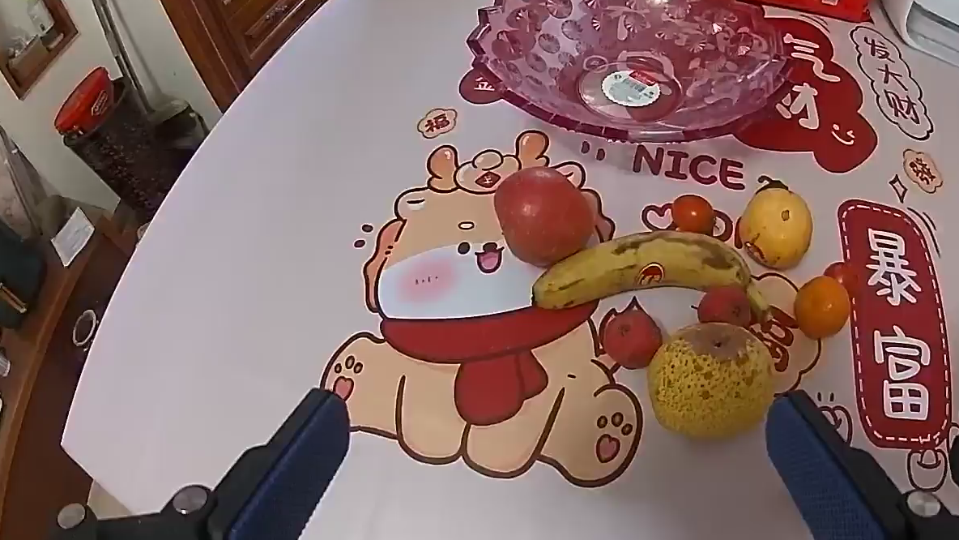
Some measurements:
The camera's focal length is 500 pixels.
From the viewpoint of someone facing the lens, which side is the small orange at (x=822, y=306) on when compared to the red apple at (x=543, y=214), left or right?
[A] left [B] right
[A]
If the red apple is nudged a bit to the left in the camera view, does the horizontal gap between it and the small orange at (x=822, y=306) shrink?
[A] yes [B] no
[B]
Viewed upside down, would the red apple look lower in the photo than the small orange at (x=822, y=306)?
[A] no [B] yes
[B]
